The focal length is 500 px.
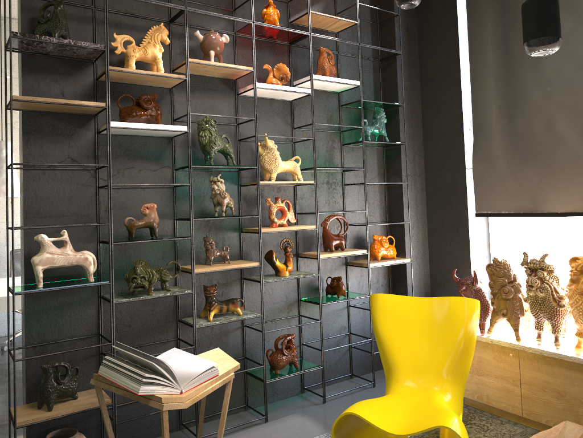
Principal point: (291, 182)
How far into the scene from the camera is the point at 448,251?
4.37m

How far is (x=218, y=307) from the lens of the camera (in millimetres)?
3311

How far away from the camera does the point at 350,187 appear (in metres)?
4.30

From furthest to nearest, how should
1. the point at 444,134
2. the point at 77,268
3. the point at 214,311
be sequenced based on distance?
the point at 444,134 → the point at 214,311 → the point at 77,268

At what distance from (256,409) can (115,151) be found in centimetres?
207

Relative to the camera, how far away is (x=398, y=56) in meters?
4.47

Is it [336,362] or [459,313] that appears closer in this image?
[459,313]

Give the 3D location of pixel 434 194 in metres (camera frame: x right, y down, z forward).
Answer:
(1.28, 0.10, 4.49)

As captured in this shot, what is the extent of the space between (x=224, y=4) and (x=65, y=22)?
1212mm

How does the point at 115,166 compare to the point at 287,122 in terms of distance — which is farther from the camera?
the point at 287,122

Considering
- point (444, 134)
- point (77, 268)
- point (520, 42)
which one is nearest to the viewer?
point (77, 268)

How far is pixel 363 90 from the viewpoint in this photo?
14.6ft

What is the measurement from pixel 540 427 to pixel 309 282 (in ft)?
5.92

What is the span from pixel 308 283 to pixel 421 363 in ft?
4.18

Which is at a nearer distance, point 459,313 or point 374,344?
point 459,313

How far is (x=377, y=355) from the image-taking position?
14.3 feet

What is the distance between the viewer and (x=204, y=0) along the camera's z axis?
361cm

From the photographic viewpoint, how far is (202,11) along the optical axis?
3.30m

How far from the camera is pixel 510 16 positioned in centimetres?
386

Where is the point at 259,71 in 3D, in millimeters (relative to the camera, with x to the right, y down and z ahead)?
(-241, -845, 3844)

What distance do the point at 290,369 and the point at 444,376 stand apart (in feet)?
4.02

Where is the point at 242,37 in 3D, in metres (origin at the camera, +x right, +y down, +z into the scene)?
(-0.37, -1.08, 3.78)

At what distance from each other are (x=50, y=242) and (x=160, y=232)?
2.34ft
